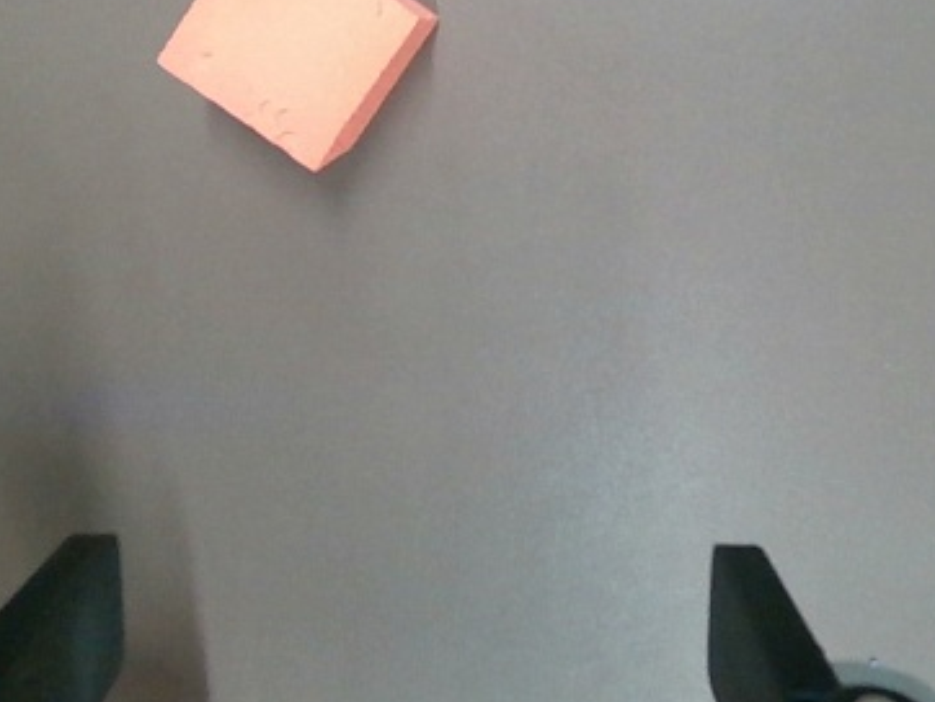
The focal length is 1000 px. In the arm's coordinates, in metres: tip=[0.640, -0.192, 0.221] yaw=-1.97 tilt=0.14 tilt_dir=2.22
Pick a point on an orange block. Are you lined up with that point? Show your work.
Orange block: at (298, 37)
Where the gripper would land: (493, 258)
Gap right in the picture ≈ -0.056 m
Gap up in the picture ≈ 0.087 m
Picture right, in the arm's axes = (cos(yaw), sin(yaw)) = (cos(-1.97), sin(-1.97)) = (-0.389, -0.921)
Picture up, in the arm's axes = (-sin(yaw), cos(yaw)) = (0.921, -0.389)
Move = gap right * picture right + gap up * picture up = -0.056 * (-0.389, -0.921) + 0.087 * (0.921, -0.389) = (0.102, 0.018) m
Goal = tip + move = (0.640, -0.192) + (0.102, 0.018) = (0.742, -0.174) m
Length of the move = sqrt(0.102^2 + 0.018^2) = 0.104 m
Lined up (within 0.02 m)? 0.104 >= 0.02, so no
